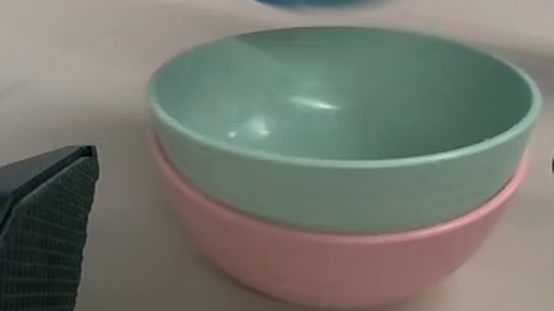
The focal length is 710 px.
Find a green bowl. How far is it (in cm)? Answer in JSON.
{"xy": [348, 130], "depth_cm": 29.0}
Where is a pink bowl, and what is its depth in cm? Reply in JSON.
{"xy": [344, 272], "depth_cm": 20.3}
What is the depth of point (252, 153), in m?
0.191
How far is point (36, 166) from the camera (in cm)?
8.9
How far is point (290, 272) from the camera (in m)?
0.207
